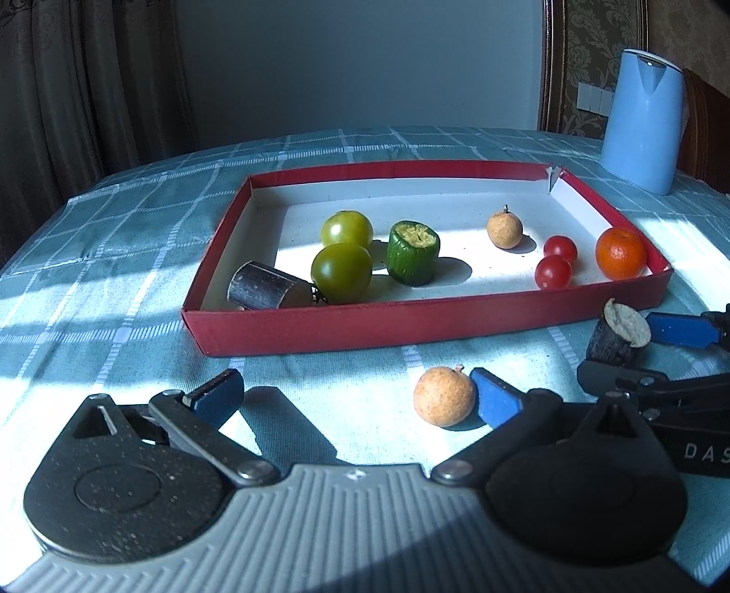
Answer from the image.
Looking at the spot at <278, 425> and the spot at <407, 93>, the one further back is the spot at <407, 93>.
Between the spot at <361, 419> and the spot at <424, 21>, the distance is 43.6 in.
In the depth comparison of the spot at <489, 256> and the spot at <361, 419>, the closer one is the spot at <361, 419>.
distance from the spot at <576, 414> to the spot at <278, 425> is roughly 4.7 in
